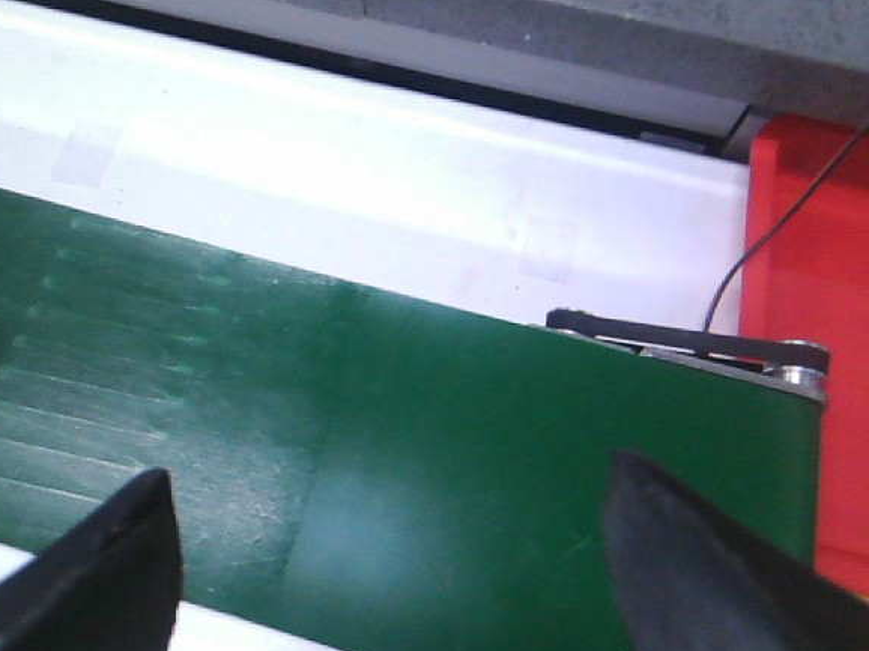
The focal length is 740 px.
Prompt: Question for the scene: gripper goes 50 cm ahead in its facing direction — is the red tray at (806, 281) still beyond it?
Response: No.

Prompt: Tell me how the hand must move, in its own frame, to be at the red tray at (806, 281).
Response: Right 22.6 cm, down 5.5 cm and forward 29.3 cm.

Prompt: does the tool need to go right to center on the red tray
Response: Yes.

